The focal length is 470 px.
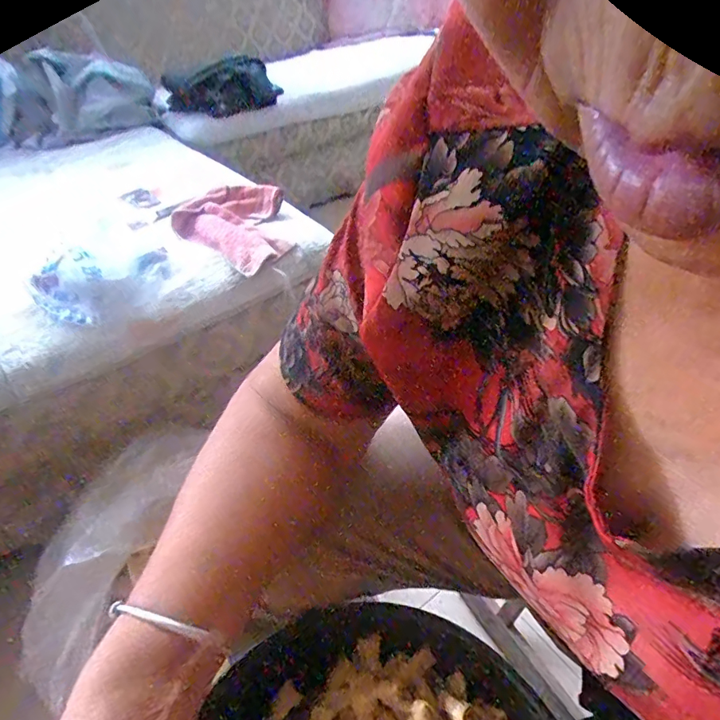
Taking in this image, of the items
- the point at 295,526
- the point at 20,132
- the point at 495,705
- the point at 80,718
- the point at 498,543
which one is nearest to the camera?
the point at 80,718

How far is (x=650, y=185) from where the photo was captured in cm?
15.7

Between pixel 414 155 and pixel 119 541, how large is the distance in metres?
0.634

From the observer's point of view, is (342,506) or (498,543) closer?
(498,543)

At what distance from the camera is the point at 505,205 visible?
0.597 feet

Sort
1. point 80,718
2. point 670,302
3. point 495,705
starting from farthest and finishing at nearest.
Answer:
point 495,705 > point 80,718 > point 670,302

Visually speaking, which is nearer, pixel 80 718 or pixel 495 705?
pixel 80 718

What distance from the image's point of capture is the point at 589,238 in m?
0.173

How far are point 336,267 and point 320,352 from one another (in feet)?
0.173

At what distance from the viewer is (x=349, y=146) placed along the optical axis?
6.311 feet

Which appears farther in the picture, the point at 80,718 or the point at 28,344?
the point at 28,344

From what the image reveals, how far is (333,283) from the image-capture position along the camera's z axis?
10.76 inches

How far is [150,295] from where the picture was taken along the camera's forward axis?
2.285 feet

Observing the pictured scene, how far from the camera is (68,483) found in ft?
2.334

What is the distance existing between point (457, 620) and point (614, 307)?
34.5cm

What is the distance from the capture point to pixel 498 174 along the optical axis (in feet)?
0.591

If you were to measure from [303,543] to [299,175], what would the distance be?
5.306ft

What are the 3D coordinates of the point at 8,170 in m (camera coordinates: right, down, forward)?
(-0.963, -0.518, 1.275)

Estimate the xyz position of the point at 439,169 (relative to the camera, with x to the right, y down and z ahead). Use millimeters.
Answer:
(34, -81, 197)

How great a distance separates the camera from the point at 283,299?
2.572 ft

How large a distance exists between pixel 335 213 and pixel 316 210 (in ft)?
0.297

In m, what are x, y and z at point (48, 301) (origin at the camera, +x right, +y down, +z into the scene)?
(-0.449, -0.084, 0.670)

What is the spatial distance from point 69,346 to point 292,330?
19.79 inches
